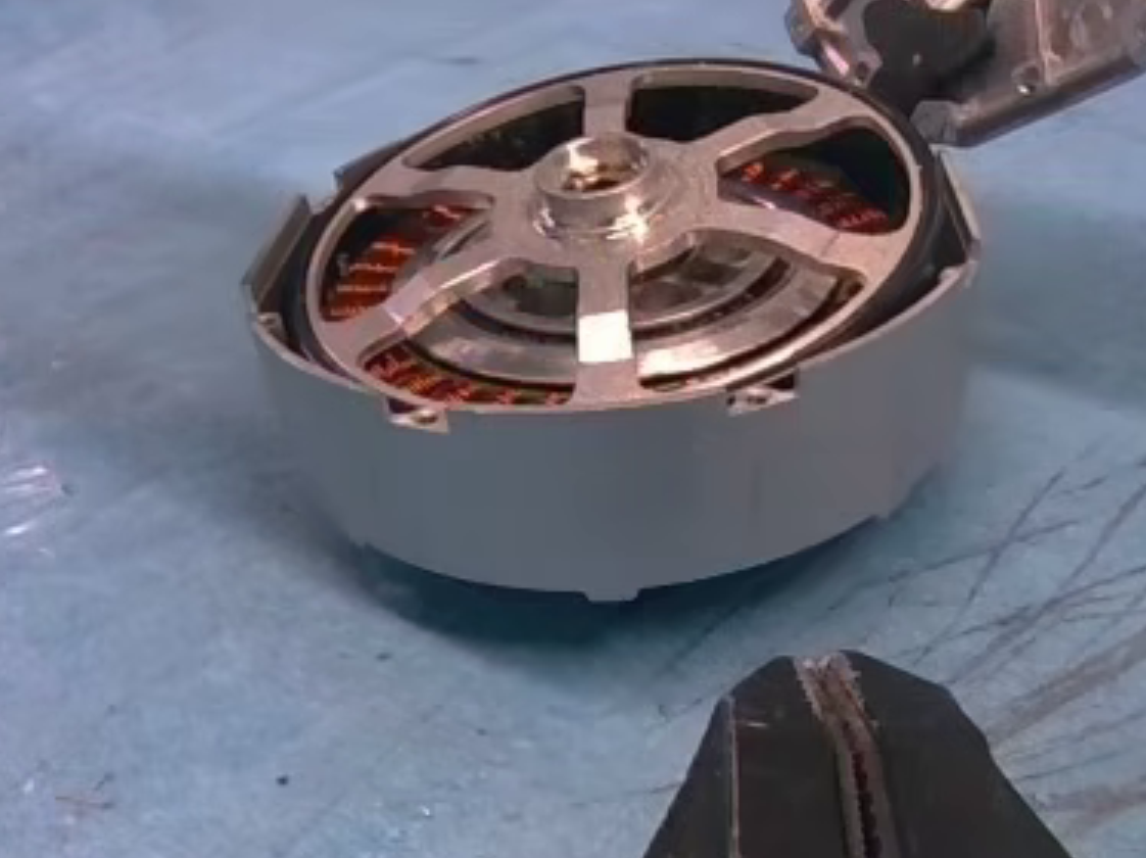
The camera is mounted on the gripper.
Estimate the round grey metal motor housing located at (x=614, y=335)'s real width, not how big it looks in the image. About 8.4 centimeters.
